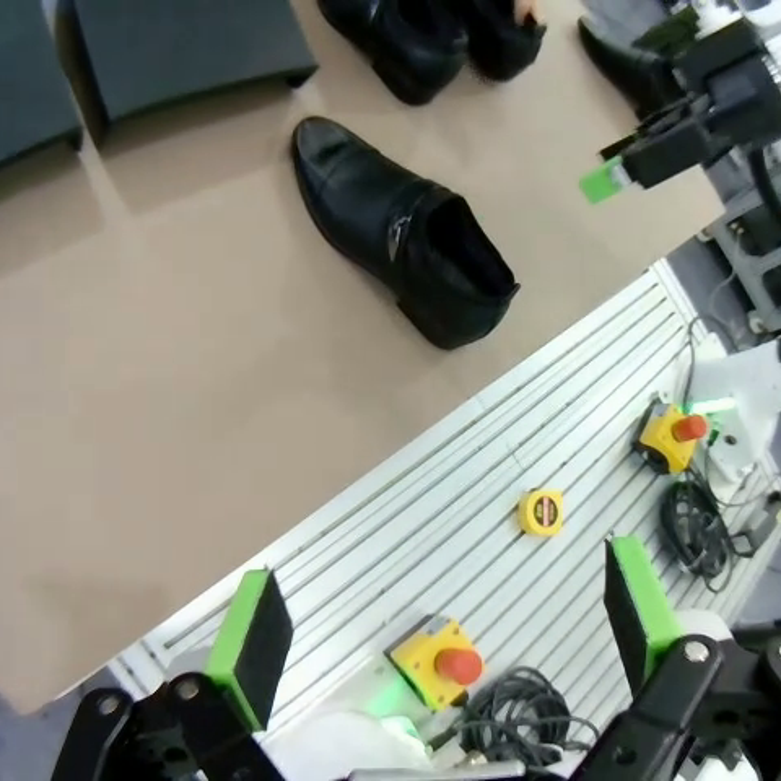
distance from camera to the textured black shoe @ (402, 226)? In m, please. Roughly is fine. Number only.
0.49

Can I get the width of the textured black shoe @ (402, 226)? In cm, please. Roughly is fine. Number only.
10

